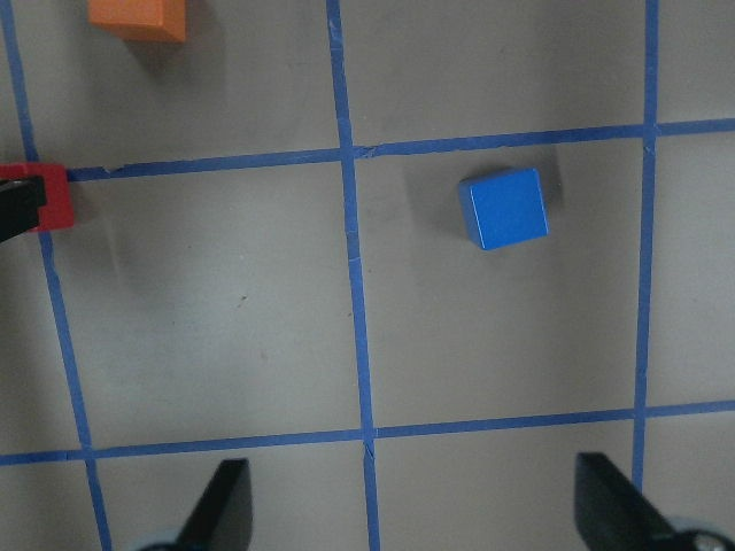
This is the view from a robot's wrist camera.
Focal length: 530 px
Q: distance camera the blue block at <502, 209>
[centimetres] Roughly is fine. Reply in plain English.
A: Along the camera's viewing axis, the blue block at <502, 209> is 38 cm out.
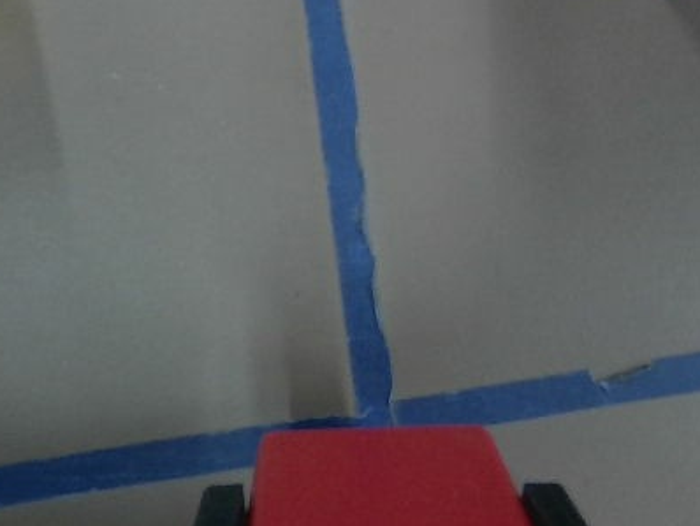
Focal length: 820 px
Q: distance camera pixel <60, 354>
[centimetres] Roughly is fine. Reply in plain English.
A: Along the camera's viewing axis, pixel <60, 354> is 19 cm out.
